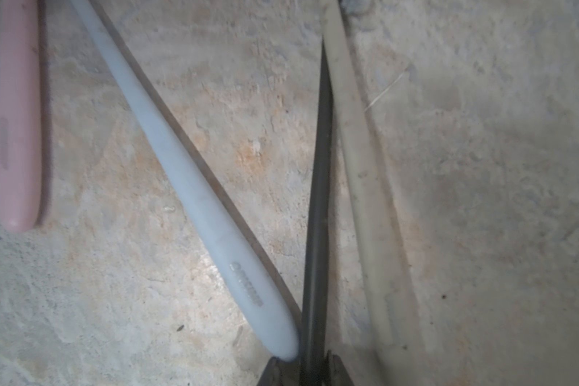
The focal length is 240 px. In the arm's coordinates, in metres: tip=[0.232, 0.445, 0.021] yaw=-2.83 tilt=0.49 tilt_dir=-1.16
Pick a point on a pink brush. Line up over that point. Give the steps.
Pink brush: at (18, 49)
Where the gripper would land: (304, 367)
Offset right in the image ≈ -0.125 m
Offset up in the image ≈ 0.122 m
Image right, in the arm's axes = (cos(yaw), sin(yaw)) = (cos(-2.83), sin(-2.83)) = (-0.952, -0.307)
Image up, in the arm's axes = (-sin(yaw), cos(yaw)) = (0.307, -0.952)
Move = offset right * image right + offset up * image up = -0.125 * (-0.952, -0.307) + 0.122 * (0.307, -0.952) = (0.156, -0.078) m
Goal = tip + move = (0.232, 0.445) + (0.156, -0.078) = (0.388, 0.367) m
Distance to move = sqrt(0.156^2 + (-0.078)^2) = 0.174 m
Lined up already (within 0.02 m)? 0.174 >= 0.02, so no
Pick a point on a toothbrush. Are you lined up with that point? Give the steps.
Toothbrush: at (252, 288)
Where the gripper would land: (304, 367)
Offset right in the image ≈ -0.020 m
Offset up in the image ≈ 0.029 m
Image right, in the arm's axes = (cos(yaw), sin(yaw)) = (cos(-2.83), sin(-2.83)) = (-0.952, -0.307)
Image up, in the arm's axes = (-sin(yaw), cos(yaw)) = (0.307, -0.952)
Move = offset right * image right + offset up * image up = -0.020 * (-0.952, -0.307) + 0.029 * (0.307, -0.952) = (0.028, -0.021) m
Goal = tip + move = (0.232, 0.445) + (0.028, -0.021) = (0.260, 0.424) m
Distance to move = sqrt(0.028^2 + (-0.021)^2) = 0.035 m
Lined up (within 0.02 m)? 0.035 >= 0.02, so no
